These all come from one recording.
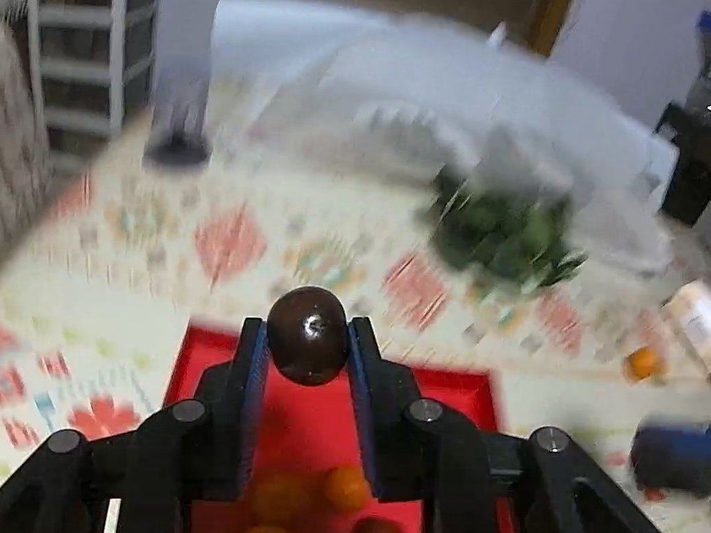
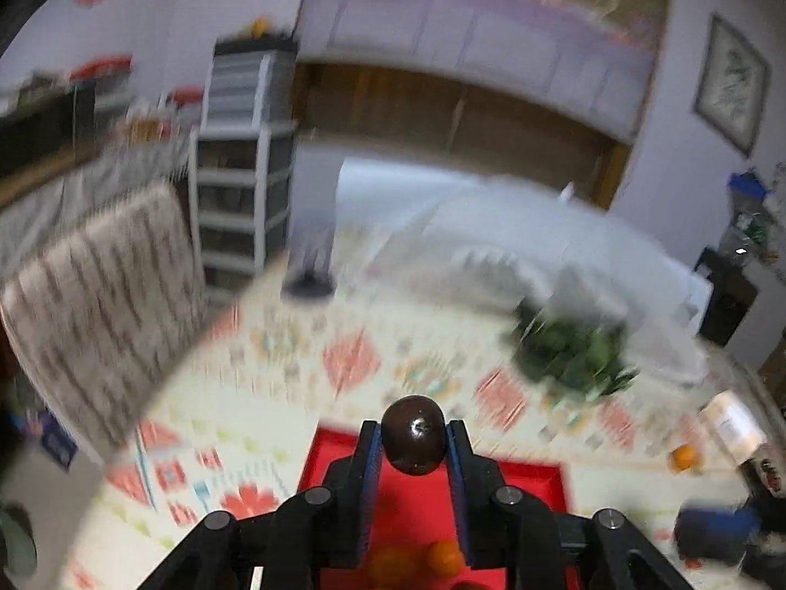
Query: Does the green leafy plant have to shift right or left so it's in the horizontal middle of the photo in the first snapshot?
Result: Left
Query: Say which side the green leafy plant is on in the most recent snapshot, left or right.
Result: Right
